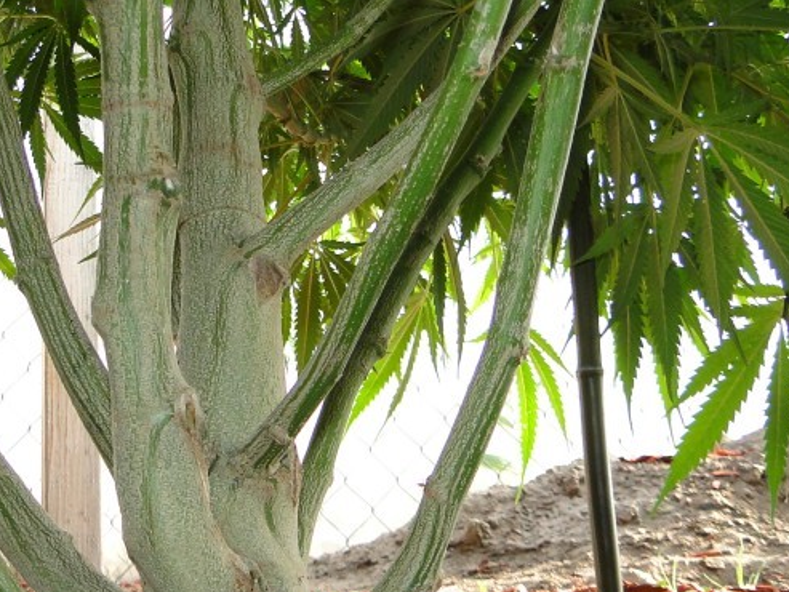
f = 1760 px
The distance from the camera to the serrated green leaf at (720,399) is 86.1 cm.
